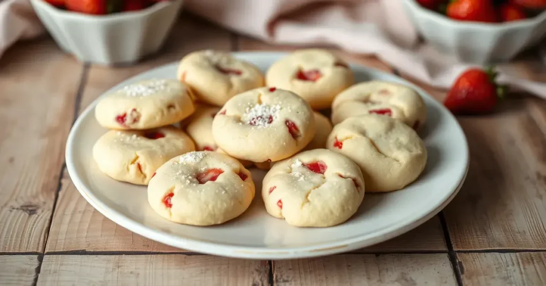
> i need the depth for the cookie @ (201,189)
Answer in cm.
51.9cm
> What's the length of the vector from the cookie @ (201,189) to the white ceramic plate @ (257,219) (cm)?
4.0cm
> Please estimate how far point (83,146) lies from the whole strawberry @ (474,92). Answer in cm.
30.3cm
> Give me the depth of the whole strawberry @ (474,92). Answer in cm.
67.5cm
> How far back from the lens is the pile of cookie @ (262,138) (cm)?
54.3cm
> How far back from the lens is the white ceramic plate @ (257,219) (cm)?
52.9cm
